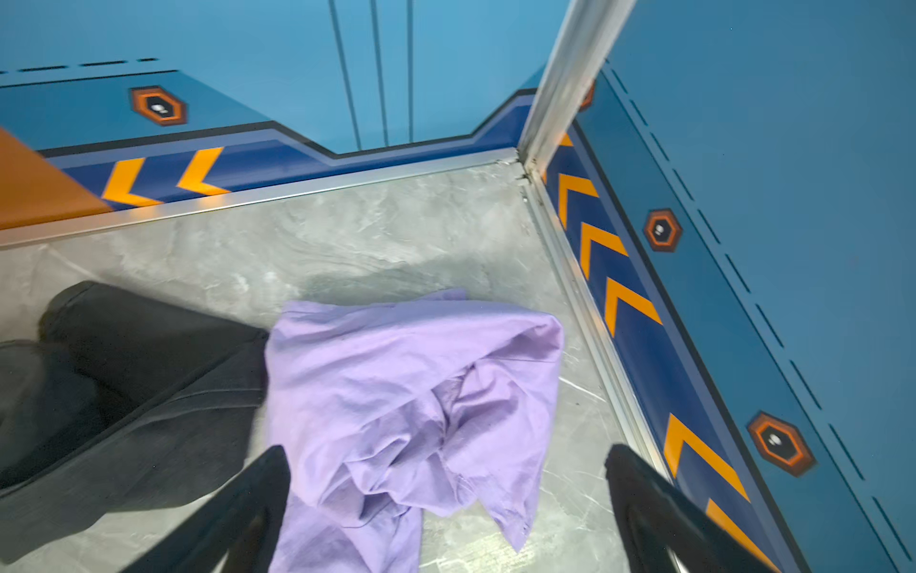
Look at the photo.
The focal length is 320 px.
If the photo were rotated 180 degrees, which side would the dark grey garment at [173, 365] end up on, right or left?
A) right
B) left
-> A)
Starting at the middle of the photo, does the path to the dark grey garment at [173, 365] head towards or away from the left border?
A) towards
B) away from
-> A)
